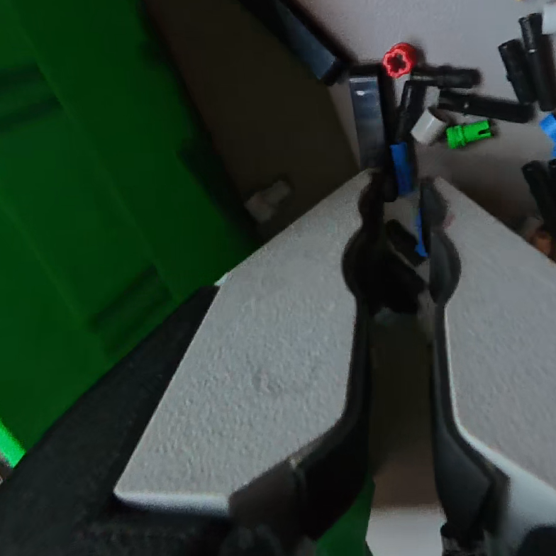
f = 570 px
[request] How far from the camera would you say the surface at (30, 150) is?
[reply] 4.7 in
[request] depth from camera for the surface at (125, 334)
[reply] 5.1 in
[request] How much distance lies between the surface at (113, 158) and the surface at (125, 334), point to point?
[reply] 1.6 in
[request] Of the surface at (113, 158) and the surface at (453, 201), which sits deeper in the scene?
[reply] the surface at (113, 158)
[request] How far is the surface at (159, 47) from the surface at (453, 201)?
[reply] 3.9 in
